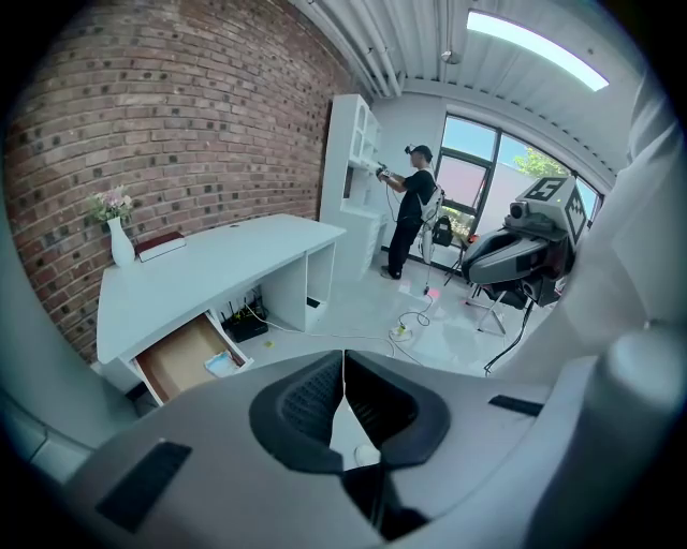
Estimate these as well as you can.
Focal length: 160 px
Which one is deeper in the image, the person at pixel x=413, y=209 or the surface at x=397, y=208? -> The surface at x=397, y=208
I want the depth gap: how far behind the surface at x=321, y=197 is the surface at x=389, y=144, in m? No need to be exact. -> Approximately 0.4m
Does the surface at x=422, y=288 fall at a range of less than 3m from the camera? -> Yep
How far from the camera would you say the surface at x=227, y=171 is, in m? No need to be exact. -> Approximately 0.8m
